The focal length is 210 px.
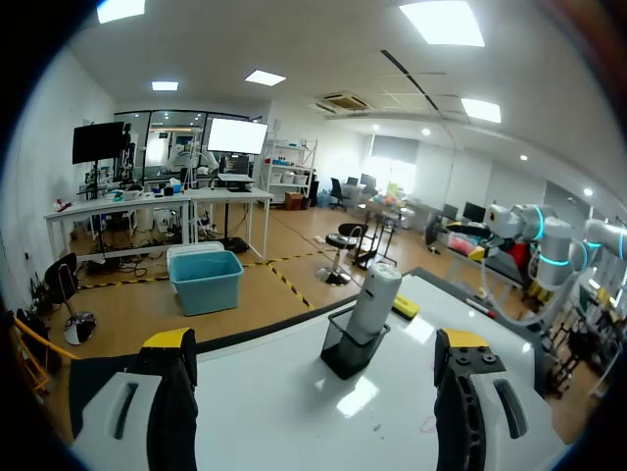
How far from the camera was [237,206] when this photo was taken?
171.75 inches

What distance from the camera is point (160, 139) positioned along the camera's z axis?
357.1 centimetres

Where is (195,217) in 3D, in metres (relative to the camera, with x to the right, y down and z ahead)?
(-1.042, -0.216, 1.532)

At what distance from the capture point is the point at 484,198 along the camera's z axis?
329.2 centimetres

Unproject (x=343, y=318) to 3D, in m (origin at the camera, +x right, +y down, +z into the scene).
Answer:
(0.039, 0.118, 0.307)

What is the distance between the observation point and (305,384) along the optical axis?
0.903 feet

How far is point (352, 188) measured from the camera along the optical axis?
5.311m

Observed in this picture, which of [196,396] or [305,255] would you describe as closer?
[196,396]

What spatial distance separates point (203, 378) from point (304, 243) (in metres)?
2.681

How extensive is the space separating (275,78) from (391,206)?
289.2cm

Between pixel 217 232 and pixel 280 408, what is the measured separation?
3023mm

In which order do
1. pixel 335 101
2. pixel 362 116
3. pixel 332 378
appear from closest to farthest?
1. pixel 332 378
2. pixel 335 101
3. pixel 362 116

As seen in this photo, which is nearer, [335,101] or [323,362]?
[323,362]

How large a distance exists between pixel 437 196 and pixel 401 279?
15.811ft

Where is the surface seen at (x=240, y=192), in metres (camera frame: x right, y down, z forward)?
(-0.740, -0.475, 1.837)

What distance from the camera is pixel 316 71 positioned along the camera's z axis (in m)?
2.322

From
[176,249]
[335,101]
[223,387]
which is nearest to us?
[223,387]

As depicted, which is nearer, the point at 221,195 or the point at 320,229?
the point at 221,195

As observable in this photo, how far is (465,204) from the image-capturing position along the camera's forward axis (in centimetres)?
353.8

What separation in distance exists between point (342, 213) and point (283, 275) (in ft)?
11.449

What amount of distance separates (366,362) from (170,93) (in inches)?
221.07

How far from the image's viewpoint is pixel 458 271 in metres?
2.807

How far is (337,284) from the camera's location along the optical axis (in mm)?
2084
